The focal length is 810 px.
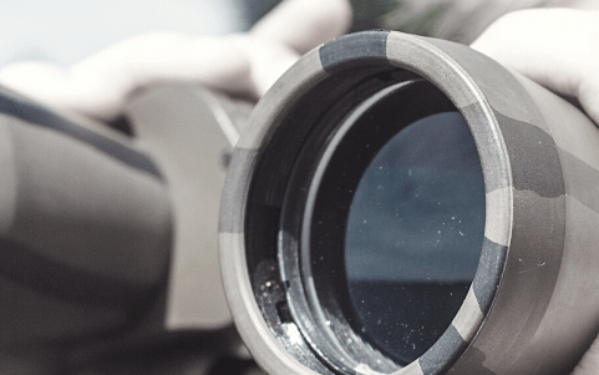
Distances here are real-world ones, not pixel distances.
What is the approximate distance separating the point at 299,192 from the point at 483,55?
0.14 meters

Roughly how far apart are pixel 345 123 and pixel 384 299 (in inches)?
4.2

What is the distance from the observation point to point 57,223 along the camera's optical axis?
21.9 inches

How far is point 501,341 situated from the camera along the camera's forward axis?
1.17 ft

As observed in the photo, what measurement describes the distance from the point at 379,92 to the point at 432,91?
0.03m

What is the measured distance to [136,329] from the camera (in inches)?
28.2

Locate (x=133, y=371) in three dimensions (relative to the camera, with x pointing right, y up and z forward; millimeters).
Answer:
(-170, -189, 817)

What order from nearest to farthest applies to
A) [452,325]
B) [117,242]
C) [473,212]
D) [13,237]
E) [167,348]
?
[452,325] → [473,212] → [13,237] → [117,242] → [167,348]

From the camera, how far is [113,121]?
78 centimetres

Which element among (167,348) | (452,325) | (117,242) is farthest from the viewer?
(167,348)

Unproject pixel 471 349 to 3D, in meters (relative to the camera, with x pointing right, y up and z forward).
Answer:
(0.07, -0.07, 0.34)

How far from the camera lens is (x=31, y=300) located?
1.84 ft

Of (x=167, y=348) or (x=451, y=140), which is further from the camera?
(x=167, y=348)

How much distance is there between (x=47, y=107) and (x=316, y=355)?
31 centimetres

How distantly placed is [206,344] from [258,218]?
0.34 m

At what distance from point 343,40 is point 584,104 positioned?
0.15m

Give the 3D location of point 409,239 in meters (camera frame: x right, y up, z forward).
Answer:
(0.06, -0.03, 0.44)

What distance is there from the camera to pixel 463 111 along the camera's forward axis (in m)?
0.36

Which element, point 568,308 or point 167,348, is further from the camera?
point 167,348

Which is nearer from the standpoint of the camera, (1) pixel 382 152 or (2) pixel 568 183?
(2) pixel 568 183

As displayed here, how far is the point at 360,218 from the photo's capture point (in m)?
0.47

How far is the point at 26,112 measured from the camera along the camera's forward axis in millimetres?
573

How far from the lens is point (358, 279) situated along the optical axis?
47 cm
